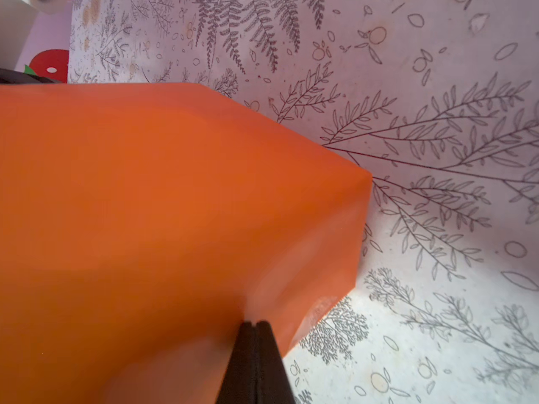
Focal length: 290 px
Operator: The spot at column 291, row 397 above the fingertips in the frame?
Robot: no
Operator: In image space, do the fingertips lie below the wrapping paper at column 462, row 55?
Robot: yes
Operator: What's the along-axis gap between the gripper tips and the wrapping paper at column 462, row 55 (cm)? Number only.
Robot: 7.1
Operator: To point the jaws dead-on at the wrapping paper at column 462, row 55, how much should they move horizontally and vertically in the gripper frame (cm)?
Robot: right 8.9; up 7.7
